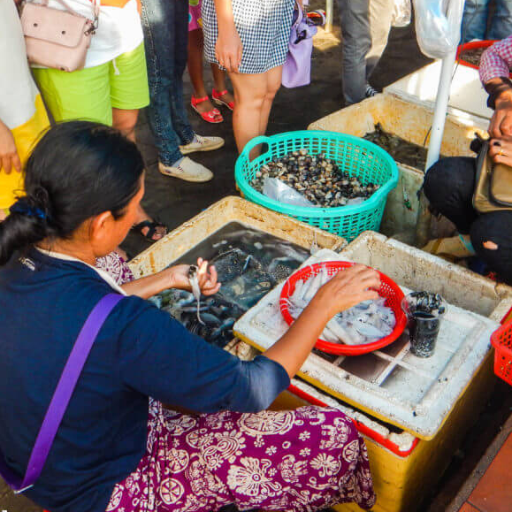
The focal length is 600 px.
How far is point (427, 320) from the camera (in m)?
1.932
